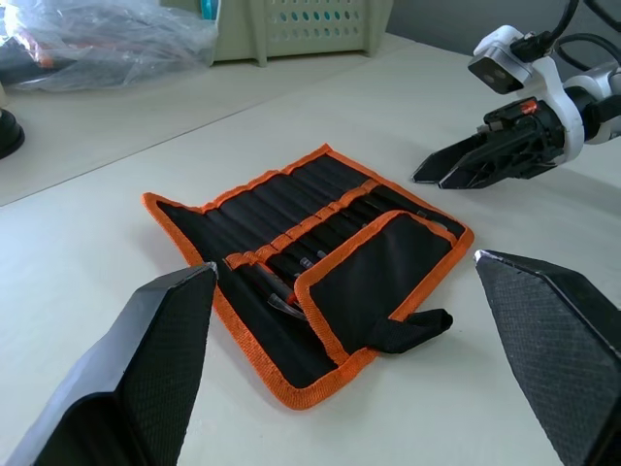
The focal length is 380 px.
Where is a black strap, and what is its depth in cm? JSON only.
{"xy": [391, 337], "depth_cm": 21.8}
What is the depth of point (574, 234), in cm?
30.7
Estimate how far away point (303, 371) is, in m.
0.20
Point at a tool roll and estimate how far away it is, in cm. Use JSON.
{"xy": [328, 254], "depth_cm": 26.2}
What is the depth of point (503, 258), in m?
0.09
